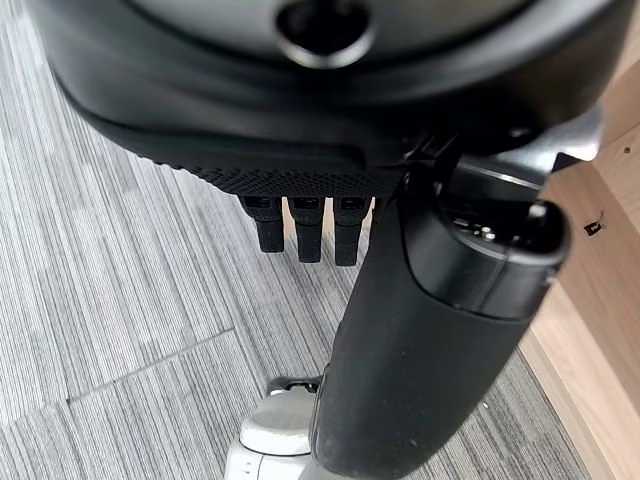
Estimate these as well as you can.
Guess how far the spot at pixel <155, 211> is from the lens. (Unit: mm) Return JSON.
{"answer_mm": 601}
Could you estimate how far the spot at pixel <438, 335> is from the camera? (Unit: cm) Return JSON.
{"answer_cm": 6.9}
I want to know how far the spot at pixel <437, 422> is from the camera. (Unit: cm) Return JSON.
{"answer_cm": 8.3}
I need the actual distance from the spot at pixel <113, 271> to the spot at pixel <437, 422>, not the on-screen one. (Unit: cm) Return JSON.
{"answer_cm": 65.4}
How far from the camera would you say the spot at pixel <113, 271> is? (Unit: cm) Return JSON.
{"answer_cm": 56.7}
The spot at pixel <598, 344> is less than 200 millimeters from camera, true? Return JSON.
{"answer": false}
